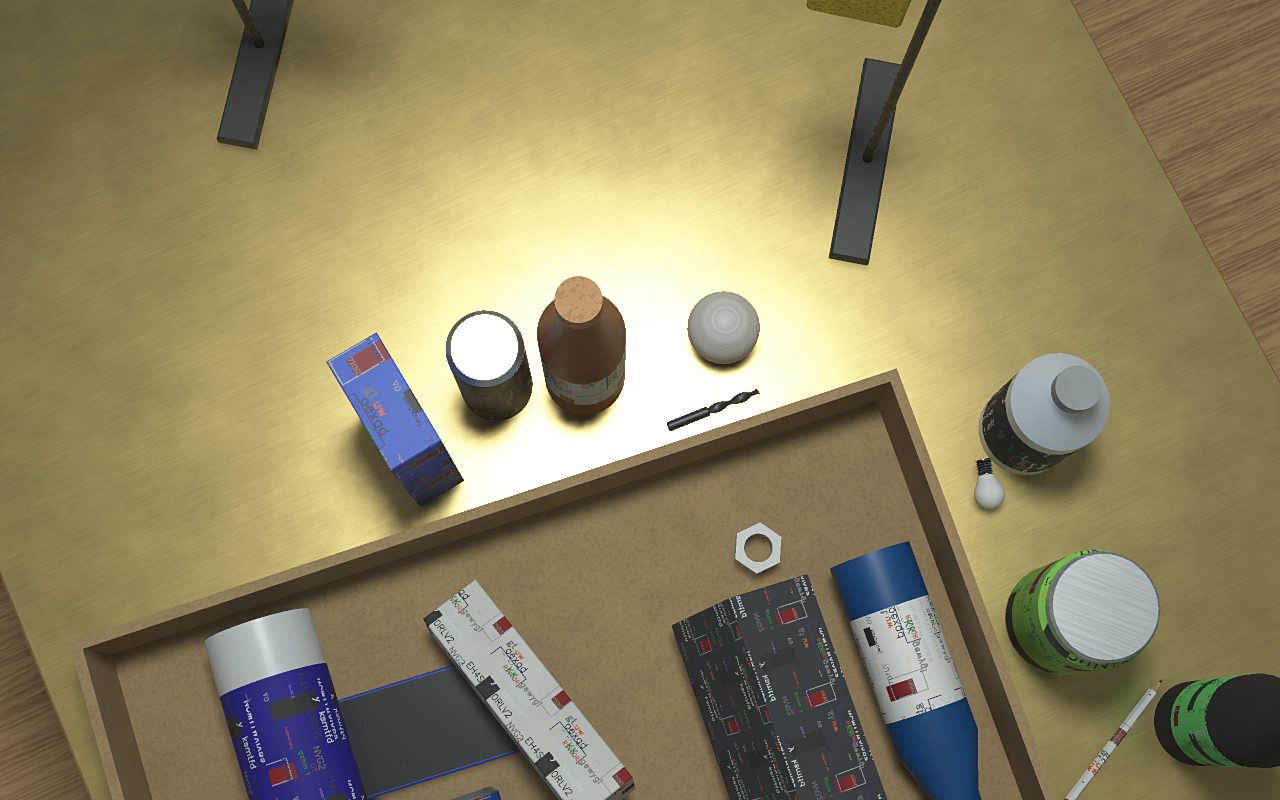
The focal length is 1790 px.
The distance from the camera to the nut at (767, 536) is 129 centimeters.
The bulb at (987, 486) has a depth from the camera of 130 centimeters.
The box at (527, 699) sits 122 centimeters from the camera.
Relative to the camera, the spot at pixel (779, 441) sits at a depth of 132 centimeters.
